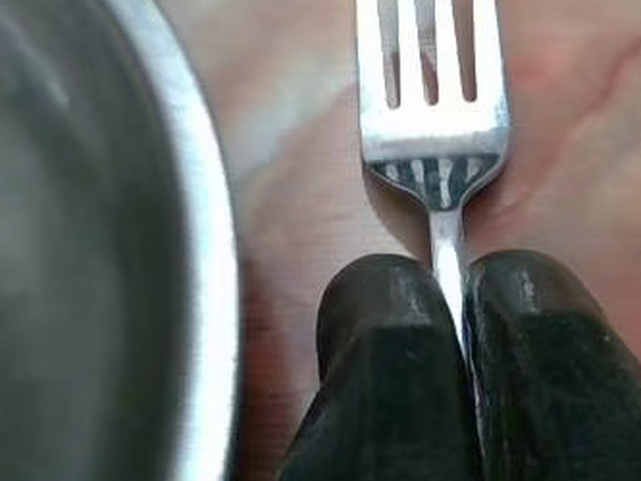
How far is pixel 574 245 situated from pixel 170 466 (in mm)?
69

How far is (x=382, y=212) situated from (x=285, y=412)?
0.113 feet

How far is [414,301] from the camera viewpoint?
0.09m

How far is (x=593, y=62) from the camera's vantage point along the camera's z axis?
0.13 metres

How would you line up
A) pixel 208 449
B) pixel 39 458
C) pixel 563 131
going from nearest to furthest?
pixel 208 449, pixel 39 458, pixel 563 131

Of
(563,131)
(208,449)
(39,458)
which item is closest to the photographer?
(208,449)

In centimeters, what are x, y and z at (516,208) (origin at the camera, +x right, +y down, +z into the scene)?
(2.9, -0.5, 11.7)

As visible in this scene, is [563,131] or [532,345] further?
[563,131]

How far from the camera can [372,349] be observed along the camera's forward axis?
77 mm

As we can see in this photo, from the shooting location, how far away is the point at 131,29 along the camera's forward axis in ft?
0.33

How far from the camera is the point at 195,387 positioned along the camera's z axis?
0.07 meters

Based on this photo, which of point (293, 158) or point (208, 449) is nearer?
point (208, 449)

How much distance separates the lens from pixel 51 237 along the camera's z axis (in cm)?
11.1

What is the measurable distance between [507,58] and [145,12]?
6.2cm

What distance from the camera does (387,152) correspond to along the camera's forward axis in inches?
4.84

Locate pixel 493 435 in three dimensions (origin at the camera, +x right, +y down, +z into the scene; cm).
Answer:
(1.6, 1.8, 7.3)

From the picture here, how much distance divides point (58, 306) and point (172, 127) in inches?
1.27

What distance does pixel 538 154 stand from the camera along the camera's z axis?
0.397ft

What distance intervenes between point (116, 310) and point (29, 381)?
1.6 cm

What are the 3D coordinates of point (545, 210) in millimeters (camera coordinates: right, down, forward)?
(34, -4, 116)

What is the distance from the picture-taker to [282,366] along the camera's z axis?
106 millimetres

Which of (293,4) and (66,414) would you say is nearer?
(66,414)
